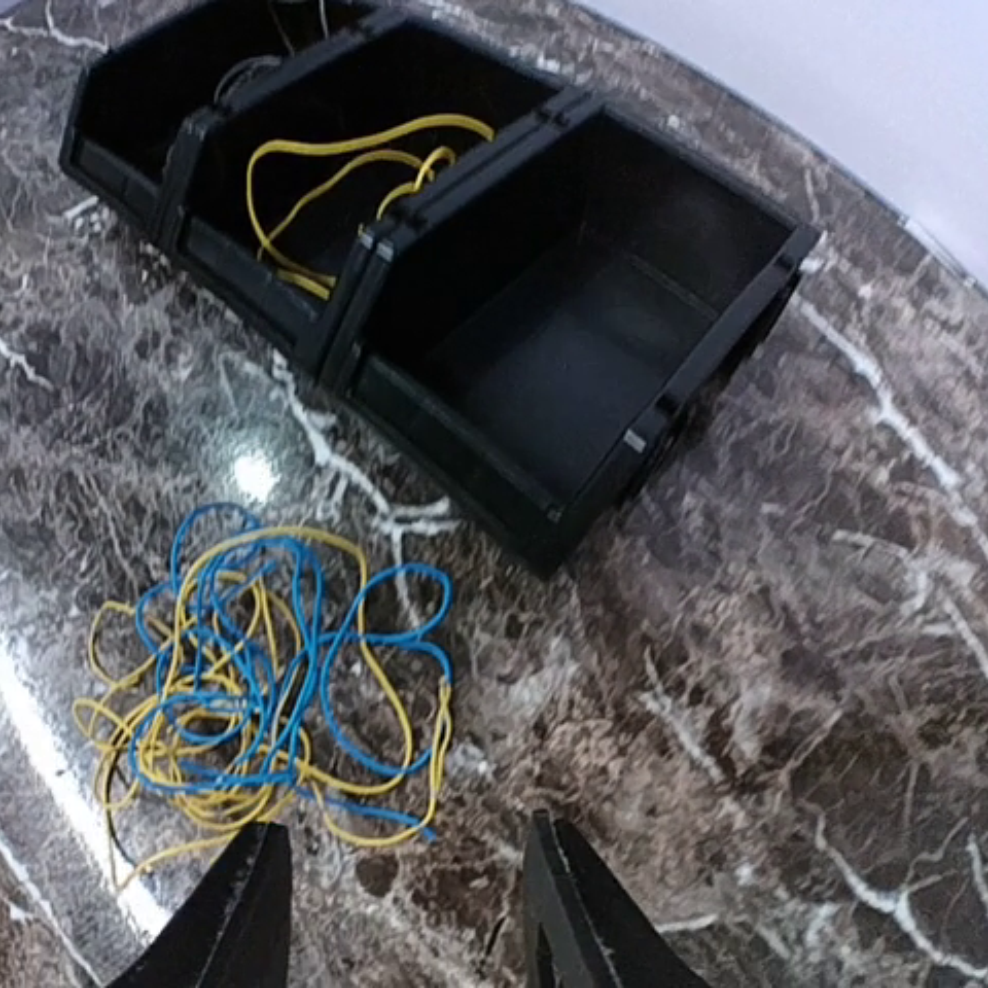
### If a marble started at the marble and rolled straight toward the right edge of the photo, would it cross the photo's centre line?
No.

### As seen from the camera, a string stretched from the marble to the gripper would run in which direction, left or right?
Left.

